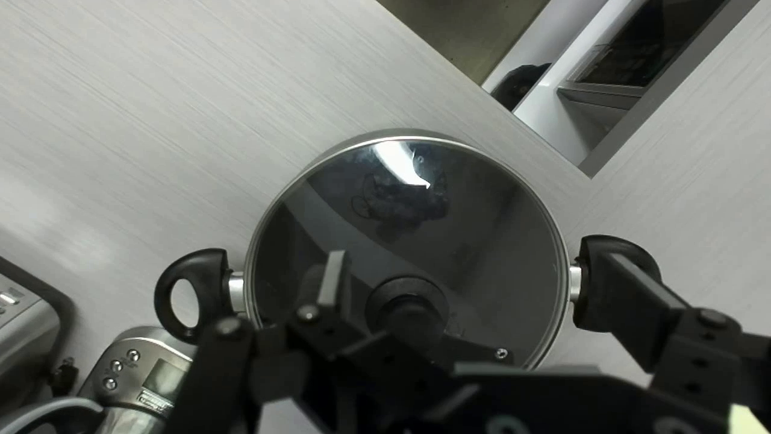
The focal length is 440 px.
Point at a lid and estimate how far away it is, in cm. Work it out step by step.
Pixel: (437, 220)
Edges: (268, 209), (567, 274)
Span in pixels = sqrt((567 - 268)^2 + (274 - 209)^2) = 306 px
Real span ≈ 22.7 cm
Depth = focal length * real span / span in pixels = 440 * 22.7 / 306 = 32.6 cm
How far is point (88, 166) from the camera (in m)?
0.42
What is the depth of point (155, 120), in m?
0.41
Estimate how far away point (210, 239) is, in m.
0.44
